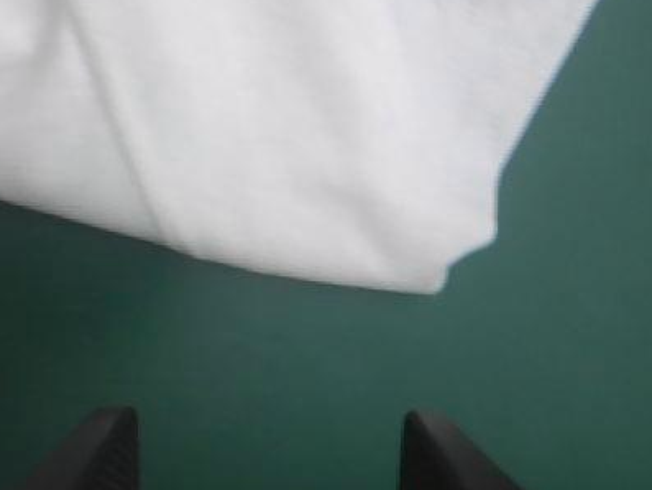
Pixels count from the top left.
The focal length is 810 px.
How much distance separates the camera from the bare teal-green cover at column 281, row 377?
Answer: Approximately 22 cm.
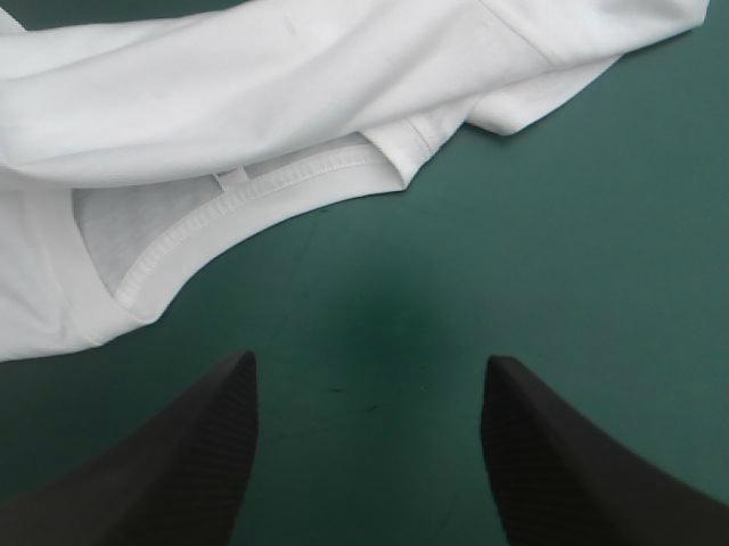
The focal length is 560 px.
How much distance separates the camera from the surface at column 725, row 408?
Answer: Approximately 27 cm.
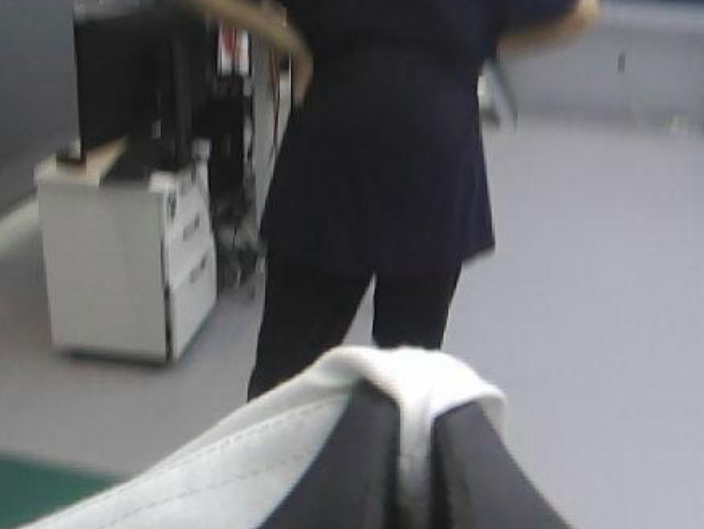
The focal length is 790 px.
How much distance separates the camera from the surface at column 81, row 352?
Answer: Approximately 220 cm.
